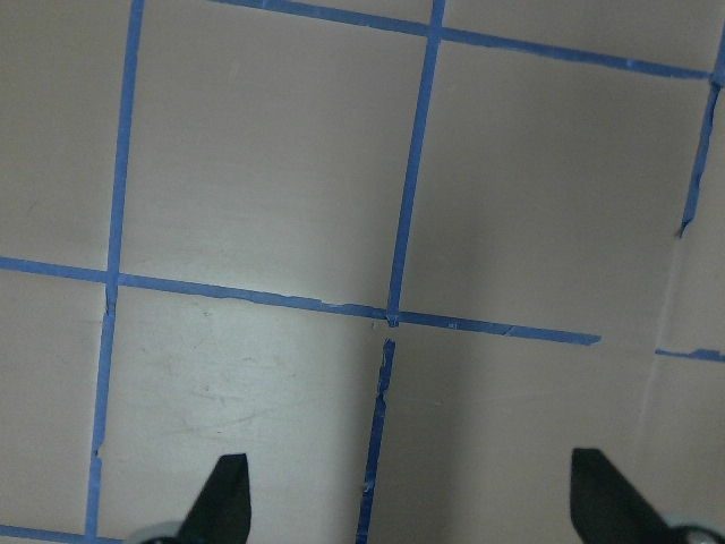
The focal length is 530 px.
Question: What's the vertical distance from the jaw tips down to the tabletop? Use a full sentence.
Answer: The fingertips are 11.8 inches off the tabletop.

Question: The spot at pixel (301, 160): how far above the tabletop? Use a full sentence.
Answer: Measured up from the tabletop, the spot at pixel (301, 160) is at 0.0 inches.

